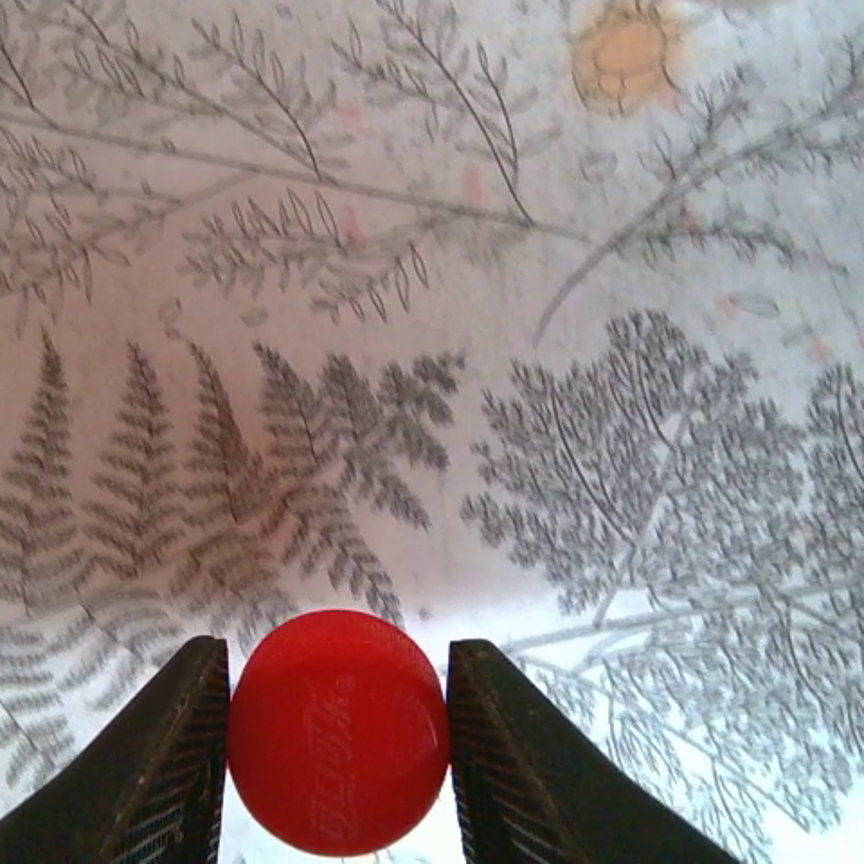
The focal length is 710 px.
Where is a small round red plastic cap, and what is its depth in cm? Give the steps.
Position in the image: (339, 728)
Opposite edges: (229, 733), (449, 733)
Apparent size = 449 − 229 = 220 px
Real size ≈ 2.7 cm
Depth = focal length × real size ÷ apparent size = 710 × 2.7 ÷ 220 = 8.7 cm
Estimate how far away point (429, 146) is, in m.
0.134
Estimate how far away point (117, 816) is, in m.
0.057
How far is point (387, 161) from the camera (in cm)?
13.5
